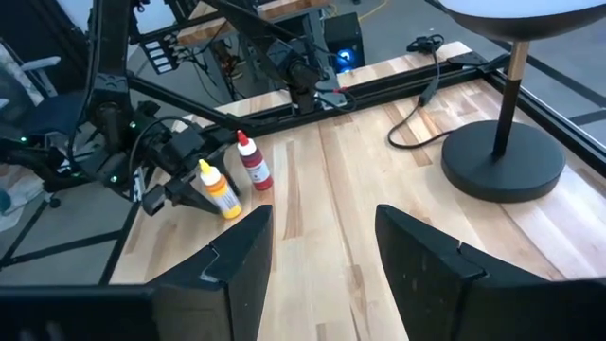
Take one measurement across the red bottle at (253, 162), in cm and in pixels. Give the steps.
Actual size ~ 11.7 cm
Endpoints: (238, 129), (266, 189)
Size in the image = sqrt((266 - 238)**2 + (189 - 129)**2) = 66 px
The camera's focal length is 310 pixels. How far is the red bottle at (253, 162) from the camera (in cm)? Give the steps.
Distance = focal length * actual size / size in the image = 310 * 11.7 / 66 = 55.0 cm
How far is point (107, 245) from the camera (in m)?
1.762
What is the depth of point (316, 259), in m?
0.423
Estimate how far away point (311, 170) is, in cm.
55.7
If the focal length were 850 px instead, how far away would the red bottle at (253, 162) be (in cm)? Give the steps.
Distance = focal length * actual size / size in the image = 850 * 11.7 / 66 = 150.7 cm
